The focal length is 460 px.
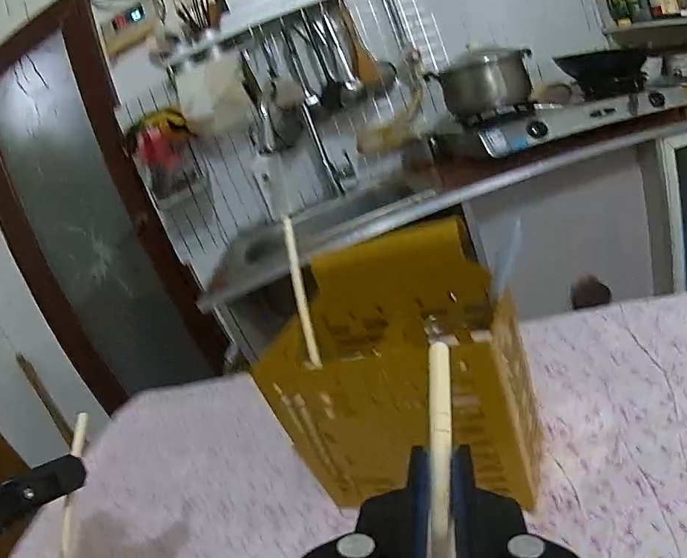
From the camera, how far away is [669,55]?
50.25 inches

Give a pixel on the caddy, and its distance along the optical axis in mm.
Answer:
(414, 401), 228 mm

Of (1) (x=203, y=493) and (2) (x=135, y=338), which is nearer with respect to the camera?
(1) (x=203, y=493)

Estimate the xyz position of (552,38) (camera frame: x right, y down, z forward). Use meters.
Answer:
(0.707, -0.918, 1.392)

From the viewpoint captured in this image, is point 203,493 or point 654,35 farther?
point 654,35

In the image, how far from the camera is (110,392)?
1.645 meters

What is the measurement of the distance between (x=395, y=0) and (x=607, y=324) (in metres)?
1.343

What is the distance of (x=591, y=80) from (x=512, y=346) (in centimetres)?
126.8

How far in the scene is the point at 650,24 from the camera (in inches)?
46.53

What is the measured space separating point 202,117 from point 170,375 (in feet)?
3.187

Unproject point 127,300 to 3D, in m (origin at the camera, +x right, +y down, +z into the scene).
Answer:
(-0.802, 0.056, 1.556)

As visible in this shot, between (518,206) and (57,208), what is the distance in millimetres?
1520

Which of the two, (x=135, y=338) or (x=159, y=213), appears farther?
(x=135, y=338)

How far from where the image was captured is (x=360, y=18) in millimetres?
1313

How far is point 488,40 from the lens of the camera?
4.526 ft

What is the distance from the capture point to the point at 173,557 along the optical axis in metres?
0.318

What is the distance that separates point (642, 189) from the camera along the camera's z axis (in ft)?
3.474

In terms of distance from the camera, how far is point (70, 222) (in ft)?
4.726
